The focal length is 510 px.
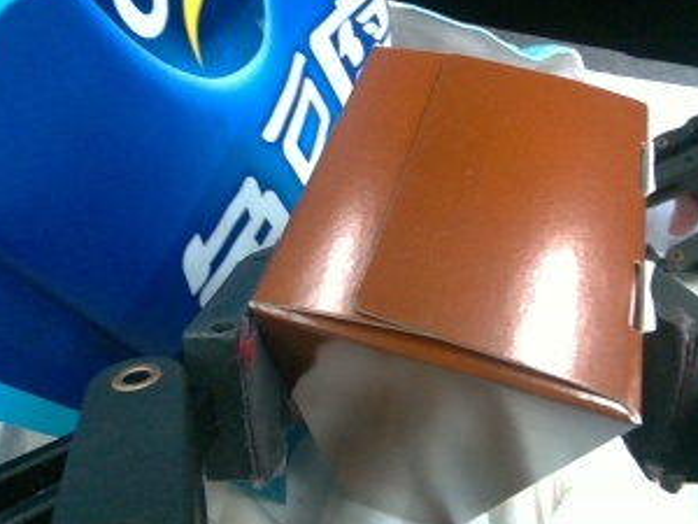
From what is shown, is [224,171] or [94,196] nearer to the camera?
[94,196]

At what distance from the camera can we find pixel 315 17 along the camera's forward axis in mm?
138

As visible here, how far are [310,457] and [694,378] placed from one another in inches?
7.48

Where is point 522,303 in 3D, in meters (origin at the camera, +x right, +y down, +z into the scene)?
(0.024, 0.006, 0.068)

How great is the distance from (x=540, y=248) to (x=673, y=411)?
0.106ft

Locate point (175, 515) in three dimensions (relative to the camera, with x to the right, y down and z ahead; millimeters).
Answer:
(-17, 25, 51)

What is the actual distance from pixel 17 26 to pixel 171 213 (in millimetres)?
35

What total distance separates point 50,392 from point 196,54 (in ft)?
0.219

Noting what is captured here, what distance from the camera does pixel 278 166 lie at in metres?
0.125

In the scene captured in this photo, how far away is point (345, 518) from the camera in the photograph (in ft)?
0.713

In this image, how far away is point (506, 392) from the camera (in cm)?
6.7

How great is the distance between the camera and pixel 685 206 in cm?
24.7

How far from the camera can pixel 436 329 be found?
0.067 meters

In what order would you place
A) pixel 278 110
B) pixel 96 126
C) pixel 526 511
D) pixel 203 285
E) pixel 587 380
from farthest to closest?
1. pixel 526 511
2. pixel 278 110
3. pixel 203 285
4. pixel 96 126
5. pixel 587 380

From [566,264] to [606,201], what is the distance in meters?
0.014

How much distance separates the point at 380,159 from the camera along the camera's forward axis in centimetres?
8.2

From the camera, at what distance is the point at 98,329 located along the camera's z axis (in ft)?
0.302

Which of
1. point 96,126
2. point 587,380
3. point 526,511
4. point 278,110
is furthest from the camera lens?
point 526,511

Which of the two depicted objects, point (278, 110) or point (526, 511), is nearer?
point (278, 110)

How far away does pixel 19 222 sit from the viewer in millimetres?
75

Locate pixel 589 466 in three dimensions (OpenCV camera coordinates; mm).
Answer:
(109, 93, 219)

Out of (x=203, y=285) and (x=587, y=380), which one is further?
(x=203, y=285)
